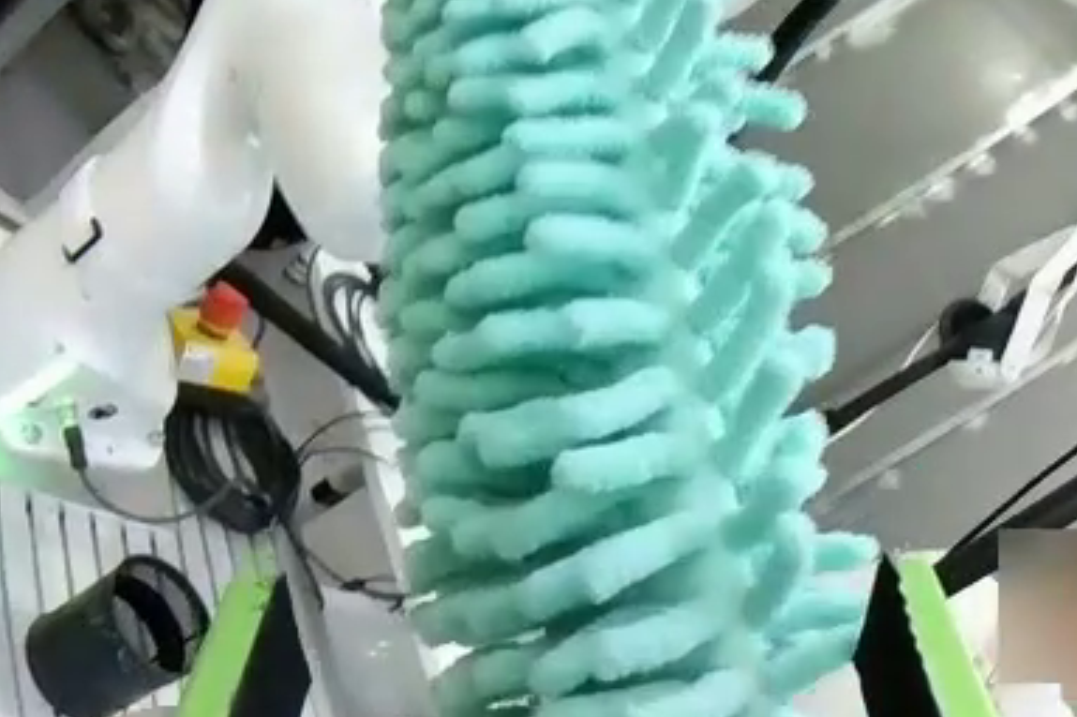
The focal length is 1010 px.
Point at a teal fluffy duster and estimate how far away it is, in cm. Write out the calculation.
Position in the image: (605, 262)
Opposite edges: (391, 360), (788, 321)
Size in the image = √((788 − 391)² + (360 − 321)²) = 399 px
Physical size ≈ 6.8 cm
Depth = focal length × physical size / size in the image = 1010 × 6.8 / 399 = 17.2 cm
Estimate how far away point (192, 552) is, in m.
0.745
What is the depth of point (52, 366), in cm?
58.6
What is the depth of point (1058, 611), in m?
1.186
